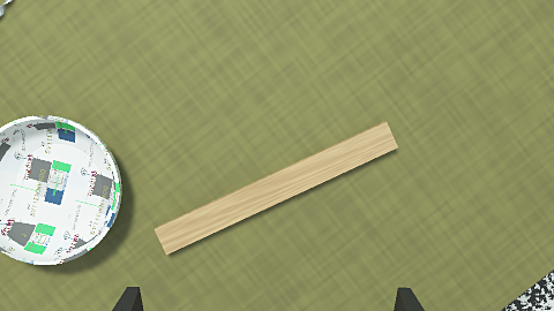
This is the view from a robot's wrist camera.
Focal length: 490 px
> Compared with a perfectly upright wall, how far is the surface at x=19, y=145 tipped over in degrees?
approximately 53°
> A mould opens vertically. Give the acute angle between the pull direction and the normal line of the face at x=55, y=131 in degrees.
approximately 39°
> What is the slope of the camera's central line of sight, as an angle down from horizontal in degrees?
approximately 86°
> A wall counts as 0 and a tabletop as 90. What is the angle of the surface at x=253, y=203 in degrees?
approximately 90°
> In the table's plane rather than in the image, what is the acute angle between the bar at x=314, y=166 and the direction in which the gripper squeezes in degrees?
approximately 25°
